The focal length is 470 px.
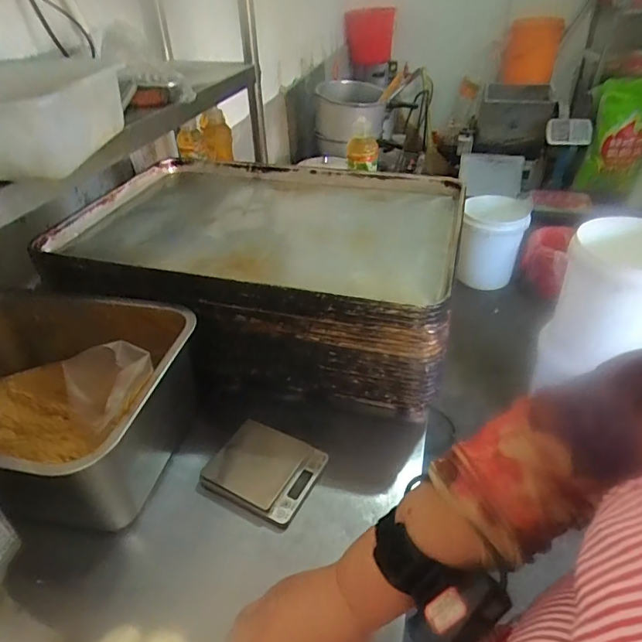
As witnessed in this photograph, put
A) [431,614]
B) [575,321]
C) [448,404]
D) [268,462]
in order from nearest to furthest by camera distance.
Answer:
[431,614] < [268,462] < [575,321] < [448,404]

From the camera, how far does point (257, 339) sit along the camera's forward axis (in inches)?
25.29

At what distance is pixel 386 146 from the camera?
2.35 metres

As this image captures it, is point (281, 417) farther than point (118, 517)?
Yes

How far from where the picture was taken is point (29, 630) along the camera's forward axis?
37.8 centimetres

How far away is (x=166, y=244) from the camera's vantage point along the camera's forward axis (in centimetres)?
69.6

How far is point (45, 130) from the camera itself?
21.18 inches

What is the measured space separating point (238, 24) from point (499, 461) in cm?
114.2

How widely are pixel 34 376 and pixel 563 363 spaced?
1.53 m

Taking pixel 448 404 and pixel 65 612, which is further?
pixel 448 404

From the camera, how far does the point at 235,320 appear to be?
2.070 ft

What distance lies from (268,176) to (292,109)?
1.34 m

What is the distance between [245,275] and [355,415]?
259 mm

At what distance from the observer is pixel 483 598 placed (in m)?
0.32

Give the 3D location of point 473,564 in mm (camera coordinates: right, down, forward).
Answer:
(108, 172, 334)

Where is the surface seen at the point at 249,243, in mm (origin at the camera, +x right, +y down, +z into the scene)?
(-106, -115, 698)

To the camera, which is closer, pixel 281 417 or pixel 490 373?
pixel 281 417

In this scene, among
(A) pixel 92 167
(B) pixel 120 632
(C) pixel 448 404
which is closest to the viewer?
(B) pixel 120 632

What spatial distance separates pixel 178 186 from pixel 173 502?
0.61 meters

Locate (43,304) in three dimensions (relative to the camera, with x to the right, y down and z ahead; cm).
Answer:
(-39.5, -2.4, 67.2)

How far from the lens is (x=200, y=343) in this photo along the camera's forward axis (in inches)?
26.14

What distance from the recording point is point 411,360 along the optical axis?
0.58m

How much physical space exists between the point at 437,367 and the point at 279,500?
252 mm
